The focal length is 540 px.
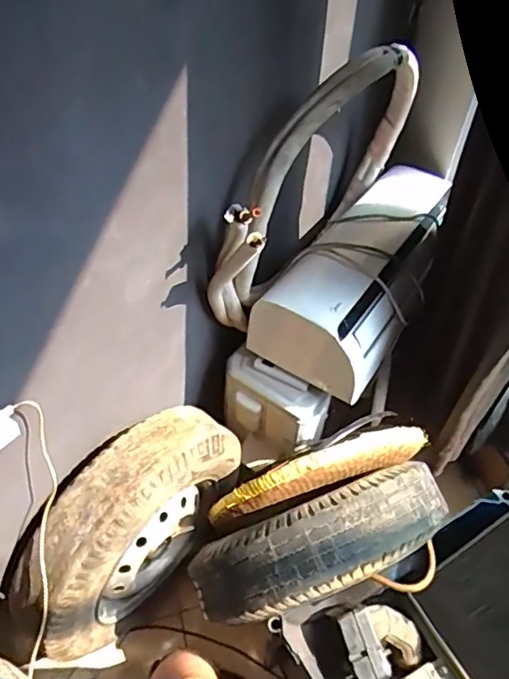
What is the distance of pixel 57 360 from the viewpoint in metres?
0.880

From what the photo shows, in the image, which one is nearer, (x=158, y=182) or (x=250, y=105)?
(x=158, y=182)

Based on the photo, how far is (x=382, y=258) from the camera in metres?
1.331

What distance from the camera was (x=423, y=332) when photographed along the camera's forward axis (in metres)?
1.403

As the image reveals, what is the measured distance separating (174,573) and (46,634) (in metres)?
0.443

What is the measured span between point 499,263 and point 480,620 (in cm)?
77.8

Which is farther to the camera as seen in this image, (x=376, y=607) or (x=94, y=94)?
(x=376, y=607)

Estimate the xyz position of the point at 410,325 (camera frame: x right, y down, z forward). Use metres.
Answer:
(0.413, -0.036, 1.436)

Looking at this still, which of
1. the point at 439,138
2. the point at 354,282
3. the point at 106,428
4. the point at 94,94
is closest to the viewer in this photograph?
the point at 94,94

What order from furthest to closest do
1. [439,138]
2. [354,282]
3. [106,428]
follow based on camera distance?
[439,138], [354,282], [106,428]

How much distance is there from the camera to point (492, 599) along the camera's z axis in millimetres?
1184

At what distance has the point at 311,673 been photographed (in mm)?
1149

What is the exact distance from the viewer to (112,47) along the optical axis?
0.693 m

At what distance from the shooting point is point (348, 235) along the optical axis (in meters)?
1.393

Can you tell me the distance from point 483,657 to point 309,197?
1.236 metres

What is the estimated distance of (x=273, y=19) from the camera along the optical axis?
936 mm

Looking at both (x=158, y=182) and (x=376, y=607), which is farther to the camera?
(x=376, y=607)

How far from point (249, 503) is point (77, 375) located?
1.488ft

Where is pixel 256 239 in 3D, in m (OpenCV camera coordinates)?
(0.003, -0.177, 0.959)

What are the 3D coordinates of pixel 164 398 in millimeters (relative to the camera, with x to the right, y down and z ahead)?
(-212, 139, 1276)

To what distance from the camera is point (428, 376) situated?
139.6cm

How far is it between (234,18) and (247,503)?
35.48 inches

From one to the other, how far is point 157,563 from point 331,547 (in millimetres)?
496
